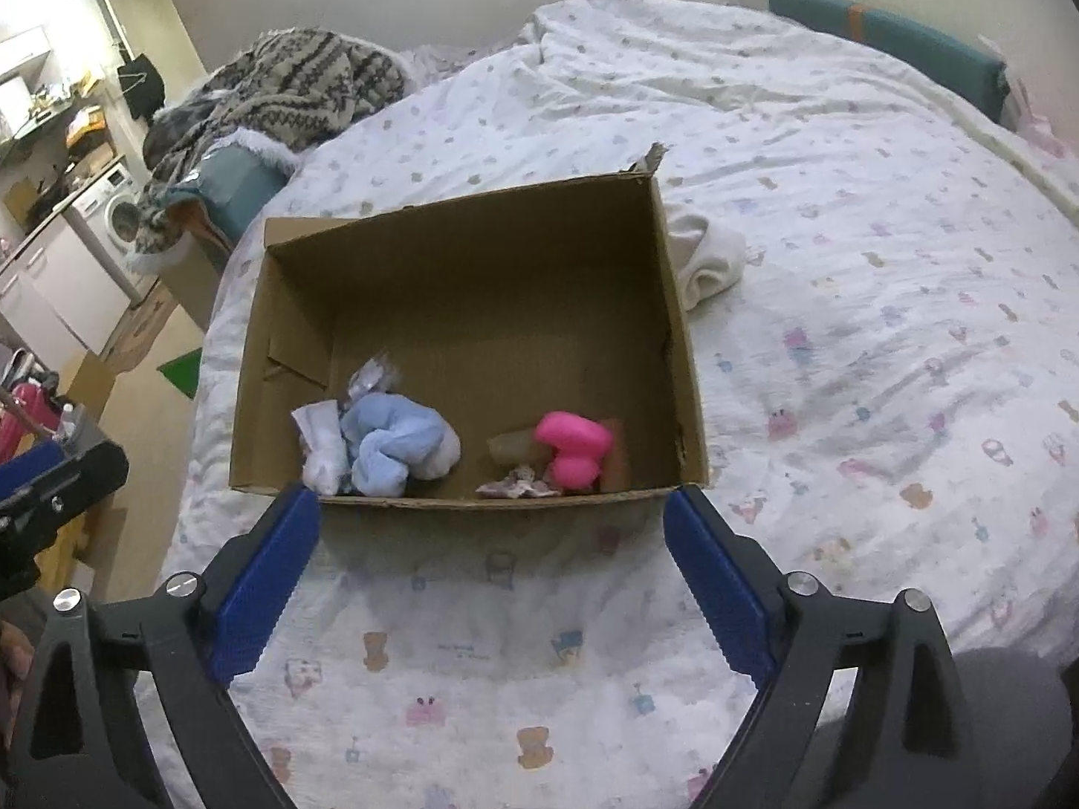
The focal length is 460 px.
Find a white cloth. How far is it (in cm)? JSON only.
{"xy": [521, 666], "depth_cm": 22.4}
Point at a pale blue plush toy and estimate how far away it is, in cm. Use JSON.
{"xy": [397, 438], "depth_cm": 27.2}
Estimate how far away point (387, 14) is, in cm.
125.6
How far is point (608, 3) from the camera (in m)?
1.022
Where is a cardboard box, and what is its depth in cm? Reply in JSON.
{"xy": [513, 304], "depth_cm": 36.0}
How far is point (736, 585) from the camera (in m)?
0.067
